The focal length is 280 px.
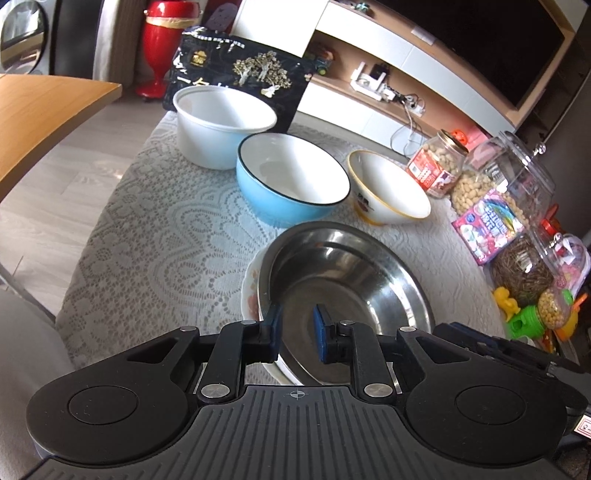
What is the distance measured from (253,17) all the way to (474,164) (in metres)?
1.415

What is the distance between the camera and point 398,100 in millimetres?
1835

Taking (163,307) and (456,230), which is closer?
(163,307)

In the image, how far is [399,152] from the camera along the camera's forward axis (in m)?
1.867

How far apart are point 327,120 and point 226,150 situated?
158.2 centimetres

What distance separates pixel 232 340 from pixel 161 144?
0.369 m

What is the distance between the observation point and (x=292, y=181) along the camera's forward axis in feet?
1.246

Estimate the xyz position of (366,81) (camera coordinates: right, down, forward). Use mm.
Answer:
(516, -1195, 1738)

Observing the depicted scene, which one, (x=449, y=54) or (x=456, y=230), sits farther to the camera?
(x=449, y=54)

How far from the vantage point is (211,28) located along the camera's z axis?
4.395ft

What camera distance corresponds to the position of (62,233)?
1.925ft

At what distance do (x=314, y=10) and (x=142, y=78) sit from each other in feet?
3.462

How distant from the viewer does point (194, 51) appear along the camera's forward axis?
1.157 ft

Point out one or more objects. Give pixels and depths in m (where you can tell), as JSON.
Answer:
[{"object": "steel bowl", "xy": [354, 280], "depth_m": 0.274}, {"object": "cream cone-shaped bowl", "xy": [388, 191], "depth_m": 0.460}, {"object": "black gift bag", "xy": [240, 74], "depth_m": 0.377}, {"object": "blue bowl", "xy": [292, 181], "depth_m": 0.380}, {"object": "lace-covered table", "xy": [155, 228]}, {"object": "white tub", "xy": [221, 125]}]

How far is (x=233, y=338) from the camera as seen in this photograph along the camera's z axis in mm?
88

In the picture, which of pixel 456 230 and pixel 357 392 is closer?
pixel 357 392

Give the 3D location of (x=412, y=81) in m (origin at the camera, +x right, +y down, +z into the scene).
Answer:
(0.891, -1.244, 1.725)

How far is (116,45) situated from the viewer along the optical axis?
83.9cm
